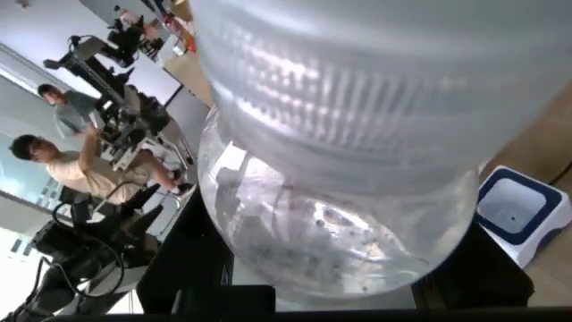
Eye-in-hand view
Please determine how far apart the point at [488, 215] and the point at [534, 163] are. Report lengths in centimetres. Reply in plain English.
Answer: Best guess: 14.7 cm.
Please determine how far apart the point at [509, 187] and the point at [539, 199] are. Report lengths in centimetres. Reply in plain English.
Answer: Best guess: 3.7 cm.
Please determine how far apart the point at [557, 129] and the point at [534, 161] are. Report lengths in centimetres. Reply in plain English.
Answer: Best guess: 6.8 cm.
